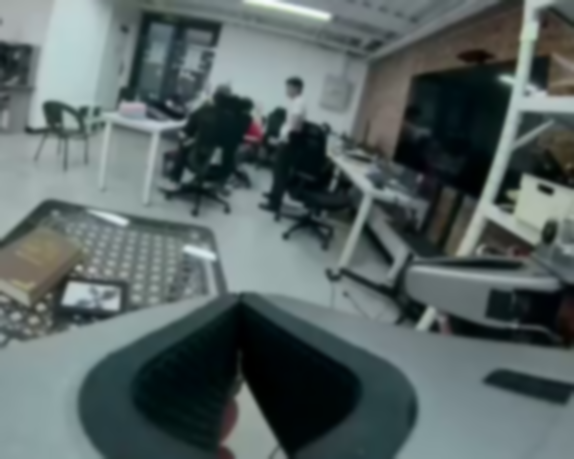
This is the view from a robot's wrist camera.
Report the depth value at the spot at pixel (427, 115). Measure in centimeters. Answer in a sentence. The spot at pixel (427, 115) sits about 175cm away.
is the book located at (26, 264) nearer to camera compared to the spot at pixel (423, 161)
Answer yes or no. Yes.
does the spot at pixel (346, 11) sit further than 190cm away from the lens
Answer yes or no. Yes.
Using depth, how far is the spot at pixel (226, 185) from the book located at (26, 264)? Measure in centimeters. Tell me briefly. roughly 303cm
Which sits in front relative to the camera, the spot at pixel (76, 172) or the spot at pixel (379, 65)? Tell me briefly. the spot at pixel (76, 172)
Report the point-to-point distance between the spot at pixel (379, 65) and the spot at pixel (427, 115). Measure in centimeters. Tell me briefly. Around 311cm.
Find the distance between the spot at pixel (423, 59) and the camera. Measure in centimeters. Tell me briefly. About 277cm.
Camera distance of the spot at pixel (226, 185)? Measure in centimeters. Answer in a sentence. It's 341cm away.
